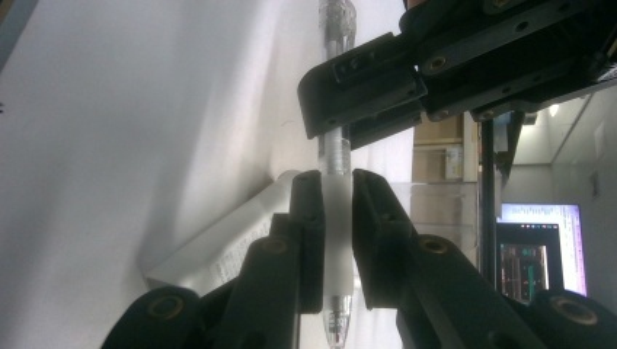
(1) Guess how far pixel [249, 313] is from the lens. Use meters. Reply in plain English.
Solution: From the viewpoint of this photo, pixel [249, 313] is 0.050 m away.
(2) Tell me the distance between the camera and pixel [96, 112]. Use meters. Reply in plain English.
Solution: The picture puts pixel [96, 112] at a depth of 0.097 m.
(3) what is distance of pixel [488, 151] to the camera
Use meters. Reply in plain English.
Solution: Seen from the camera, pixel [488, 151] lies at a depth of 1.138 m.
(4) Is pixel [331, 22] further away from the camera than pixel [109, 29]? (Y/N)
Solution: Y.
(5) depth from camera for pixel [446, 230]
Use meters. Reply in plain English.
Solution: From the viewpoint of this photo, pixel [446, 230] is 0.296 m away.
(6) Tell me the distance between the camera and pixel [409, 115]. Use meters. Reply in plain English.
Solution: In this image, the depth of pixel [409, 115] is roughly 0.120 m.
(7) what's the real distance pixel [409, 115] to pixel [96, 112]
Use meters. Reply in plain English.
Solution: distance from pixel [409, 115] to pixel [96, 112] is roughly 0.106 m
